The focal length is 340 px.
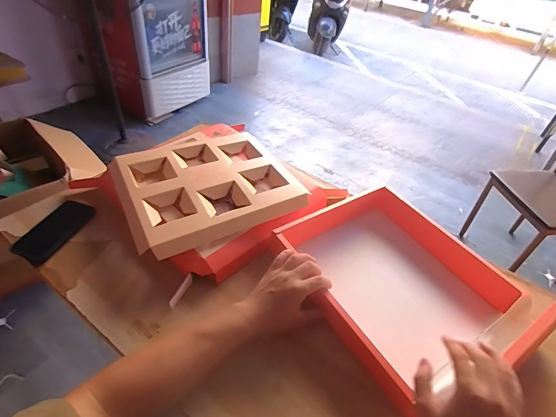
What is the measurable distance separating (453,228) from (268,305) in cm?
180.5

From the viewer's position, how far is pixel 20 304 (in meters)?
1.377

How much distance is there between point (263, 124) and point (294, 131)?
0.844 ft

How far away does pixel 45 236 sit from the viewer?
67.9 cm

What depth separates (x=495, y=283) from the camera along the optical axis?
639 mm

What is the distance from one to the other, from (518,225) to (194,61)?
8.100 feet

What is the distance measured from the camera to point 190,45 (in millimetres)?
2505

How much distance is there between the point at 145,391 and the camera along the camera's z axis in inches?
17.87

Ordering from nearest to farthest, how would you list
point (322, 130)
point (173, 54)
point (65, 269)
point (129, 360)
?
point (129, 360) < point (65, 269) < point (173, 54) < point (322, 130)

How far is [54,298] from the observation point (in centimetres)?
140.3

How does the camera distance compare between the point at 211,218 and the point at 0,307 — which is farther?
the point at 0,307

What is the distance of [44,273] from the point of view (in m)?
0.628

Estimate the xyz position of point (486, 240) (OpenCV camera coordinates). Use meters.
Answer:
(1.177, 0.180, 1.936)

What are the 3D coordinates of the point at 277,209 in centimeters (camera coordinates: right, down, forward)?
(-0.2, 0.3, 71.7)

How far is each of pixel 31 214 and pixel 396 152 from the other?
2467 millimetres

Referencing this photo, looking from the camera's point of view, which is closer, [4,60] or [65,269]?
[65,269]

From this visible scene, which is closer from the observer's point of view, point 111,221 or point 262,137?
point 111,221

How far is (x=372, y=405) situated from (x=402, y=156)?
7.845 ft

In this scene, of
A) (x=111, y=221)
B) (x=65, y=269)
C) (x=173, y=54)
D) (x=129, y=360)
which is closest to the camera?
(x=129, y=360)

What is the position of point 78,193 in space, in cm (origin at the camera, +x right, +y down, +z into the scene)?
(-45.5, -3.4, 78.4)

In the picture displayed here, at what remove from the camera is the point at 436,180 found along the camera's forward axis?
94.93 inches

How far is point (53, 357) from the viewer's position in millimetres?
1258

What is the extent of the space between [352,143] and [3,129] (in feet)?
7.024
